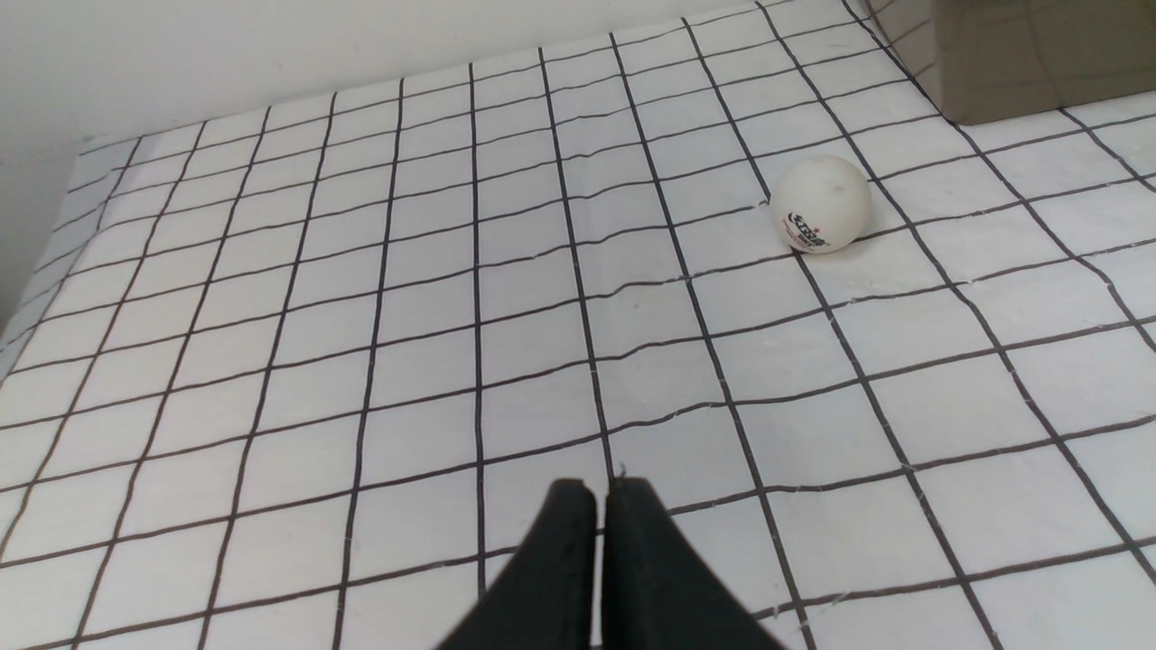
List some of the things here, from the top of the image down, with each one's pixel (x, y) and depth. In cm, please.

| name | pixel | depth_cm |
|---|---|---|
| brown box | [980, 61] | 35.7 |
| white ping pong ball | [821, 204] | 31.9 |

